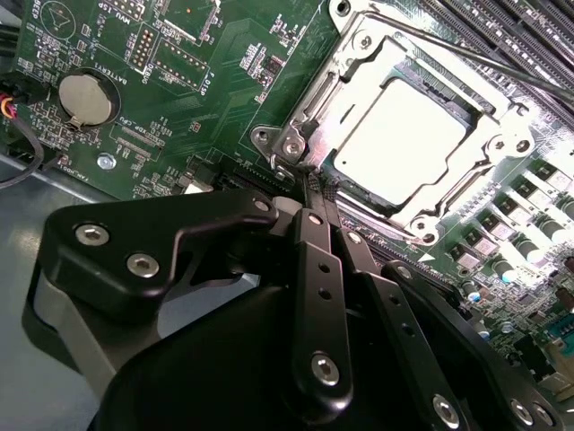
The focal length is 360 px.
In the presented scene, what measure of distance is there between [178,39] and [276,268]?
0.09 m

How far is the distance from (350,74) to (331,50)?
0.01 m

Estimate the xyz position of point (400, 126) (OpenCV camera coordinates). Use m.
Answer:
(0.044, -0.033, 0.137)

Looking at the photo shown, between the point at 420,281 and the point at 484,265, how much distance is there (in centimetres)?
8.7

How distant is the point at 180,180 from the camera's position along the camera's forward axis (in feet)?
0.52

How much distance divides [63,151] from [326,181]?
115 millimetres

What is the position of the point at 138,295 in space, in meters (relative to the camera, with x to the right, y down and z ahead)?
(-0.028, 0.016, 0.067)

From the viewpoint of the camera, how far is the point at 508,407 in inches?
2.93

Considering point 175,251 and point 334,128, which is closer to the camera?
point 175,251

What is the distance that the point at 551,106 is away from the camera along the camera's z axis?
0.14 m

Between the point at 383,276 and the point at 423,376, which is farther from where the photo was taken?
the point at 383,276

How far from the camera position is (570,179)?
5.84 inches

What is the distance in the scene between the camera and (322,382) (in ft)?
0.20

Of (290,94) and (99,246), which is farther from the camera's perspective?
(290,94)

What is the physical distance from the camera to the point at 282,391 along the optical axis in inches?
2.53

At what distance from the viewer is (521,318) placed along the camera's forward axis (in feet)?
0.66

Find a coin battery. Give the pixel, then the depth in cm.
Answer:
[89, 97], 13.5 cm

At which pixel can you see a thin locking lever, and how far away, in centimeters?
(502, 66), 12.9 centimeters

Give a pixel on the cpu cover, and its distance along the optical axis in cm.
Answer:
[359, 64], 12.7 cm

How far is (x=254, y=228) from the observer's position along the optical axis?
107 millimetres
